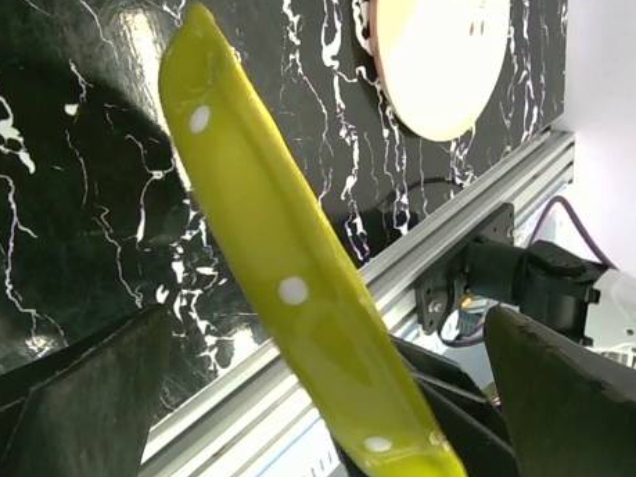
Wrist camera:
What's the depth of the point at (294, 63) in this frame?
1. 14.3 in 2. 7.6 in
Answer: 1.
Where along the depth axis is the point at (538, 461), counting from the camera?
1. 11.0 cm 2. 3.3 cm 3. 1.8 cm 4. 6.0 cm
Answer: 1.
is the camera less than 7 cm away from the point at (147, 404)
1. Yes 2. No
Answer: 2.
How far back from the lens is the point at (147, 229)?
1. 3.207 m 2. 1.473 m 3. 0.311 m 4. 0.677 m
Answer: 3.
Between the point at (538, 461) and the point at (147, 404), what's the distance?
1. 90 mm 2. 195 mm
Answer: 1.
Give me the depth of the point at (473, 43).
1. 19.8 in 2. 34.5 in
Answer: 1.
